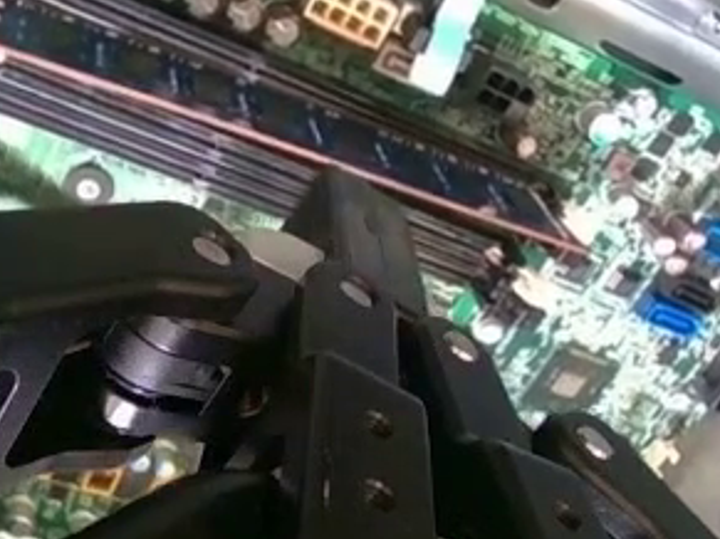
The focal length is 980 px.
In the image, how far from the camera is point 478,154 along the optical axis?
0.235 meters

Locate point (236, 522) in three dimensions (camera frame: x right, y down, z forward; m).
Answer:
(-0.010, 0.021, 0.082)

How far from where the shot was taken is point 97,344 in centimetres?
10.4

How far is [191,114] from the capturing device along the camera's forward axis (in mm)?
188

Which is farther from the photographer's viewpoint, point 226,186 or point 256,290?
point 226,186

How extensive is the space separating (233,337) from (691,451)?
23.4 centimetres

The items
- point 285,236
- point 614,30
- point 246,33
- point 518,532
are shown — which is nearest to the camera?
point 518,532

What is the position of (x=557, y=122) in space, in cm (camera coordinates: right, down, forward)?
(4.8, -3.6, 24.2)

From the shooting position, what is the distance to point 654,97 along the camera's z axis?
24.0cm

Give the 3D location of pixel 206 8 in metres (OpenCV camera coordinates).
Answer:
(-0.032, -0.054, 0.202)

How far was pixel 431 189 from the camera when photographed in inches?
8.22

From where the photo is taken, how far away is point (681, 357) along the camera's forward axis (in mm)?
288

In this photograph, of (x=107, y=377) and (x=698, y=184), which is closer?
(x=107, y=377)

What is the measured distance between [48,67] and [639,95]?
140 mm

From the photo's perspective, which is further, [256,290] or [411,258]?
[411,258]

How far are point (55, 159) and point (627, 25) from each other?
0.143 metres

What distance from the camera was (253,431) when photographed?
10.1cm

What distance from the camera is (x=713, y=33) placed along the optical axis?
9.87 inches

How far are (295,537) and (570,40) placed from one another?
18.5 centimetres

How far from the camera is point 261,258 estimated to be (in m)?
0.125

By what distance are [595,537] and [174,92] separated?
12.7cm

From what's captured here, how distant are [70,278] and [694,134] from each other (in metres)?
0.197

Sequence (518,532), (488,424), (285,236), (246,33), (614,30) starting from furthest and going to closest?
(614,30) → (246,33) → (285,236) → (488,424) → (518,532)
